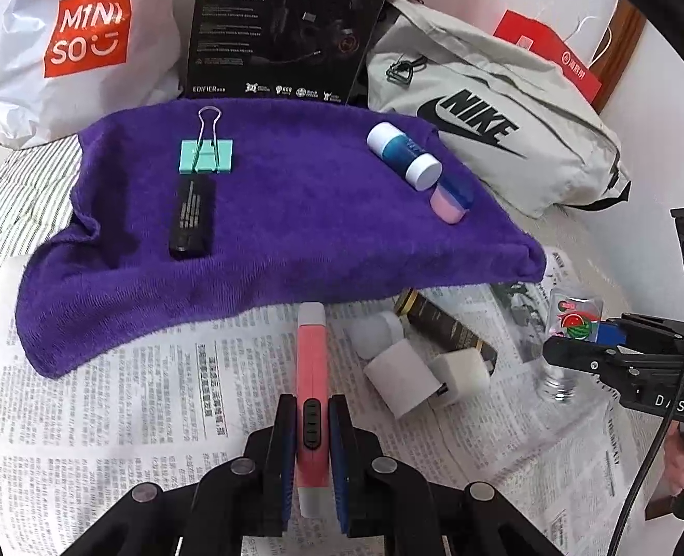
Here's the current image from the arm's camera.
Along the viewing direction, how far away is the pink utility knife at <311, 358>? [meters] 0.120
Who's closer to the camera, the newspaper at <119, 430> or the surface at <465, 203>? newspaper at <119, 430>
is the surface at <149, 198> nearer to camera compared to the surface at <94, 473>
(yes/no) no
The surface at <293, 310> or the surface at <223, 278>: which one is nearer the camera? surface at <223, 278>
please estimate depth for the surface at <415, 323>
[meters] 0.192
